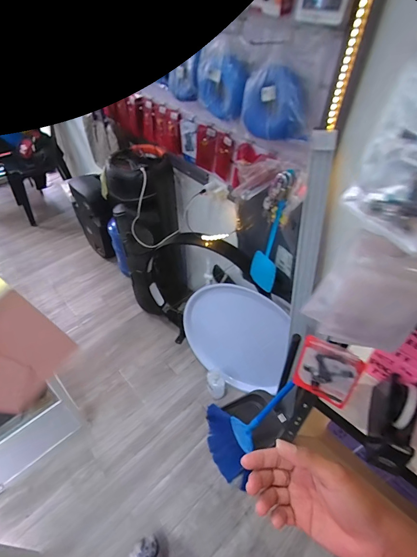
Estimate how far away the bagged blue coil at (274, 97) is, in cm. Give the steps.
Endpoints: (273, 63), (273, 140)
Actual size: about 19.5 cm
Apparent size = 140 - 63 = 77 px
Focal length: about 310 px
Depth = focal length * actual size / apparent size = 310 * 19.5 / 77 = 78.5 cm
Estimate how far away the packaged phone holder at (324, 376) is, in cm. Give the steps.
Endpoints: (300, 354), (357, 384)
Actual size: about 11.9 cm
Apparent size = sqrt((357 - 300)^2 + (384 - 354)^2) = 64 px
Depth = focal length * actual size / apparent size = 310 * 11.9 / 64 = 57.6 cm
